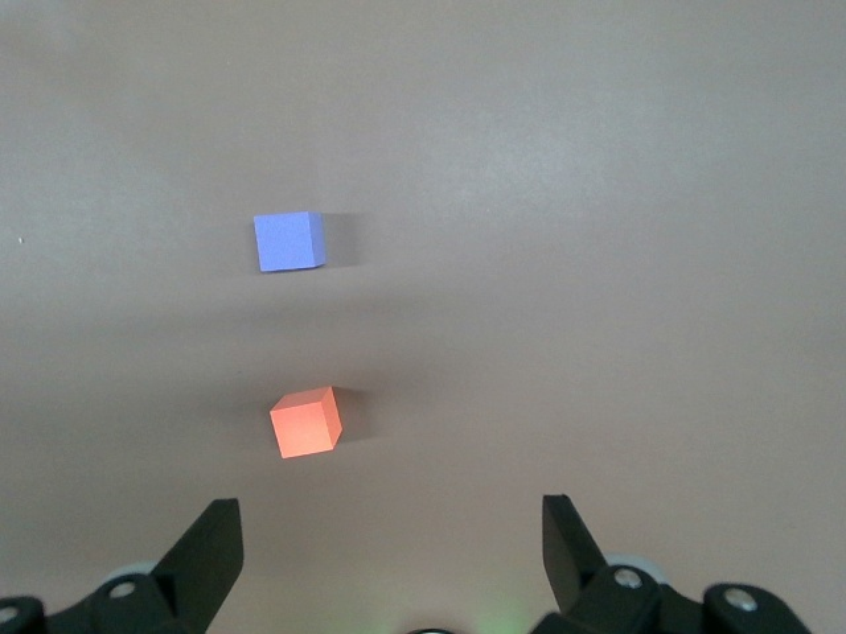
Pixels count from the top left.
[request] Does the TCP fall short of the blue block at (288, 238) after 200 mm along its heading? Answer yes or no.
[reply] yes
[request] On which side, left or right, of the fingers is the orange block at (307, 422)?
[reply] left
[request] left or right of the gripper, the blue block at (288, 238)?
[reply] left
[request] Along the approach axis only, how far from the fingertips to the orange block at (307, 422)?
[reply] 0.41 m
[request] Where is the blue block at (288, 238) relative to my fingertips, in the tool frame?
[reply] left by 0.13 m / up by 0.10 m / forward by 0.39 m
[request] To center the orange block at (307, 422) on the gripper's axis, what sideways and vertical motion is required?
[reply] left by 0.12 m / down by 0.11 m
